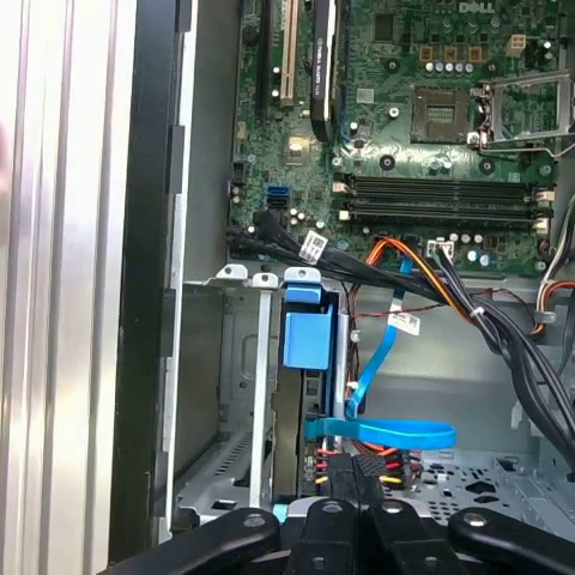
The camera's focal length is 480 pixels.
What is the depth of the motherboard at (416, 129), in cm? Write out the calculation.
True size ≈ 24.0 cm
Edge pixels: (236, 117), (558, 139)
Size in the image = √((558 - 236)² + (139 - 117)²) = 323 px
Depth = focal length × true size / size in the image = 480 × 24.0 / 323 = 35.7 cm
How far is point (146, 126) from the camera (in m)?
0.215
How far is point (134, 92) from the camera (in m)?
0.215
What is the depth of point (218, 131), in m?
0.334
